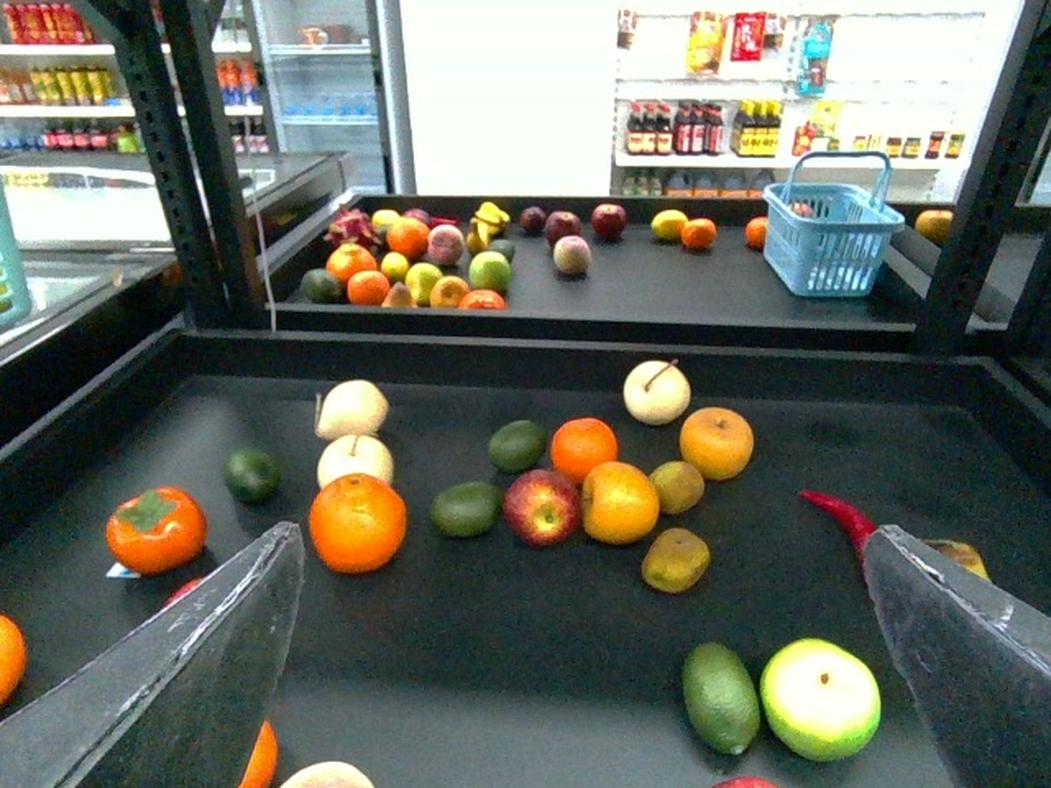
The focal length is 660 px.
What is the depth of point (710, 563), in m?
0.669
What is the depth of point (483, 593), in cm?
63.4
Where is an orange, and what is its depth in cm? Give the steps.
Pixel: (358, 517)
Opposite edges: (357, 473), (357, 572)
Size in pixels = 572 − 473 = 99 px
Actual size ≈ 9.5 cm
Distance from the camera = focal length × actual size ÷ size in pixels = 660 × 9.5 ÷ 99 = 63.3 cm
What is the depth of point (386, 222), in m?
1.583
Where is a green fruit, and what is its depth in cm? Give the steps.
Pixel: (720, 696)
Opposite edges: (686, 710), (753, 688)
Size in pixels = √((753 − 686)² + (710 − 688)²) = 71 px
Actual size ≈ 5.4 cm
Distance from the camera = focal length × actual size ÷ size in pixels = 660 × 5.4 ÷ 71 = 50.2 cm
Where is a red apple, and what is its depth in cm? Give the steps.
Pixel: (542, 501)
Opposite edges: (516, 480), (570, 535)
Size in pixels = √((570 − 516)² + (535 − 480)²) = 77 px
Actual size ≈ 7.9 cm
Distance from the camera = focal length × actual size ÷ size in pixels = 660 × 7.9 ÷ 77 = 67.7 cm
